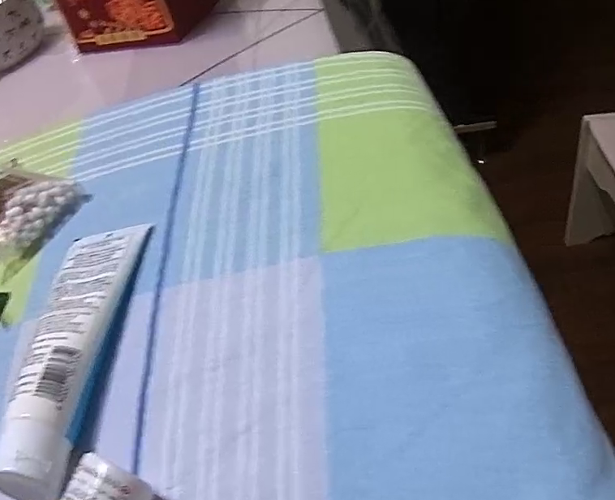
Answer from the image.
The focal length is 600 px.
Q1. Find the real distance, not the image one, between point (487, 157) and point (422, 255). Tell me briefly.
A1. Looks like 1203 millimeters.

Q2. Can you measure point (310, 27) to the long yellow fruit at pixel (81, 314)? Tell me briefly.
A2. I can't answer that: there isn't a long yellow fruit in the photo.

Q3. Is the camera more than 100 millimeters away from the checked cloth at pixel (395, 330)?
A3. yes

